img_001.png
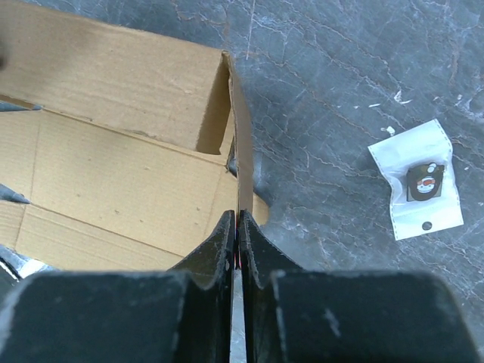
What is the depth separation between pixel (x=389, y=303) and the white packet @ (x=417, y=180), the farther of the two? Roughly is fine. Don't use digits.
eighteen centimetres
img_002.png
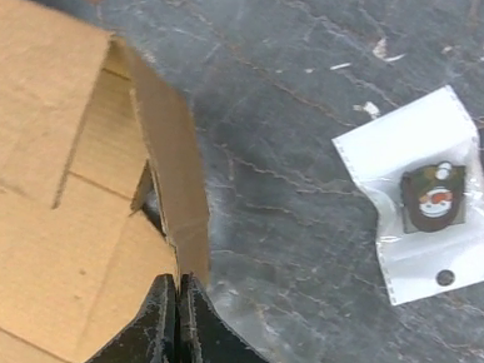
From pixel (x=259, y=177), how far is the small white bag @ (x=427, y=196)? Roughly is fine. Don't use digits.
seven centimetres
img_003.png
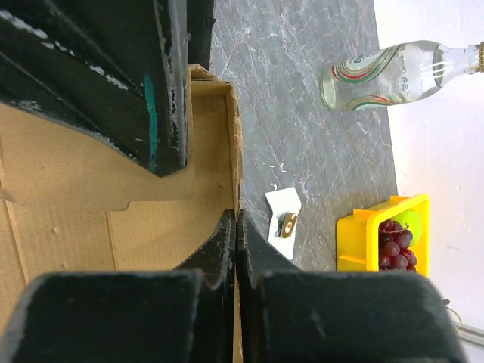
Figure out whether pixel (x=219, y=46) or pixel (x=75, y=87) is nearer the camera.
pixel (x=75, y=87)
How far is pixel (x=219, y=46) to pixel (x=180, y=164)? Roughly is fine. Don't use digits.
twenty centimetres
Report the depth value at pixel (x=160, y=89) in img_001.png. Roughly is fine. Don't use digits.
fourteen centimetres
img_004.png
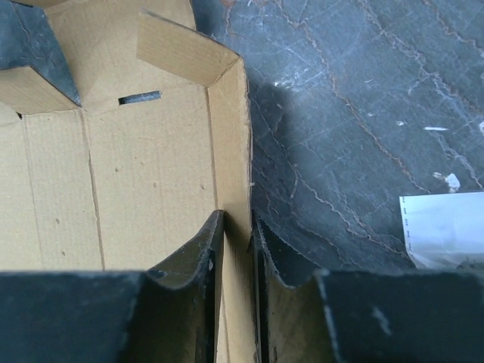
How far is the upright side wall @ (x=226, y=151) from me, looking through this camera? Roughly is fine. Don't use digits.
fourteen centimetres
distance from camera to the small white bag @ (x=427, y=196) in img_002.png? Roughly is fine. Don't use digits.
twenty-one centimetres
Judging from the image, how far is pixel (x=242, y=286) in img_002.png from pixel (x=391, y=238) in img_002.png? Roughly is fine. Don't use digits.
seven centimetres
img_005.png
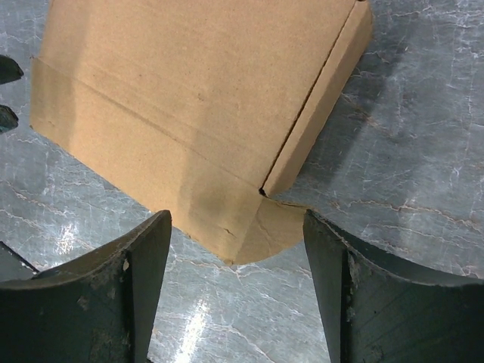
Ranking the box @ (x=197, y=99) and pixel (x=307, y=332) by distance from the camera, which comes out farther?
pixel (x=307, y=332)
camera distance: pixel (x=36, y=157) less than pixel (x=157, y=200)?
no
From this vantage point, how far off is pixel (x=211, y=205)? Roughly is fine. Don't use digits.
fifteen centimetres
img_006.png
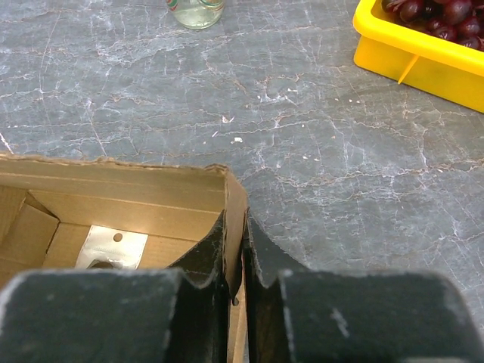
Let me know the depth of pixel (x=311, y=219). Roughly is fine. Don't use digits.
twenty-five centimetres
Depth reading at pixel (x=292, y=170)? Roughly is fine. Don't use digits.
twenty-seven centimetres
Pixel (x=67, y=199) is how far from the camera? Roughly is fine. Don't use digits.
twenty-three centimetres
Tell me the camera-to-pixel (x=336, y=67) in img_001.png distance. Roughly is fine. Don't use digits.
twenty-two centimetres
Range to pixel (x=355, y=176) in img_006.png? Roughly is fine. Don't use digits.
twenty-six centimetres
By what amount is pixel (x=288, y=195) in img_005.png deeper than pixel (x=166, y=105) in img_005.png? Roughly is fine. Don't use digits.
three centimetres
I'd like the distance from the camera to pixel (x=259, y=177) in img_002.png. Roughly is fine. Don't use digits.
twenty-three centimetres
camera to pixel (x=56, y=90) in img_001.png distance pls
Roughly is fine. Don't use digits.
fifteen centimetres
